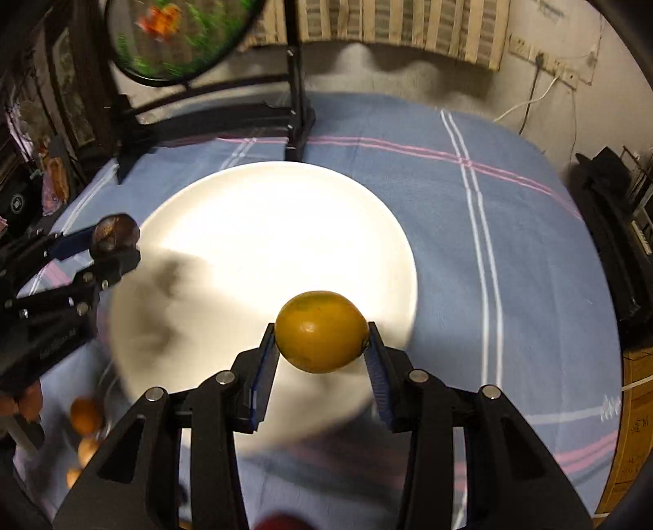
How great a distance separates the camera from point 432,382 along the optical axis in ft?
0.230

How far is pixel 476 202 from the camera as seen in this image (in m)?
0.227

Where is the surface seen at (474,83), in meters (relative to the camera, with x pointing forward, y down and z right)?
(0.589, -0.650, 0.536)

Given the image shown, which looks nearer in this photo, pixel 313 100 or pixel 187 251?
pixel 187 251

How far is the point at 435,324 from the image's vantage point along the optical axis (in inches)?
6.65

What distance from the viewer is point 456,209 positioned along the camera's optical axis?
0.733 ft

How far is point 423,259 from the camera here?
7.81 inches

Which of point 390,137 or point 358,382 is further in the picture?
point 390,137

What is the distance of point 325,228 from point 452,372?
0.157 metres

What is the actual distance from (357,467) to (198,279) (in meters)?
0.194

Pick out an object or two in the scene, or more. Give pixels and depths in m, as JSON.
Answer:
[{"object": "yellow-orange fruit", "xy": [322, 330], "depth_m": 0.101}]

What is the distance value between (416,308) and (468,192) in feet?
0.512

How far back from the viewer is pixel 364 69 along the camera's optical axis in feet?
2.274

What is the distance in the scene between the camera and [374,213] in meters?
0.203

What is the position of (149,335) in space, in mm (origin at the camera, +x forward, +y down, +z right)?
(168, 58, -145)

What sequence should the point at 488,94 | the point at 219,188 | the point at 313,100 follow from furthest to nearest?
the point at 488,94 > the point at 313,100 > the point at 219,188

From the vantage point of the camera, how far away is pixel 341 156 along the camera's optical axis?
28.5 cm

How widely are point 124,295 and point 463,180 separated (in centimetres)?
36.9
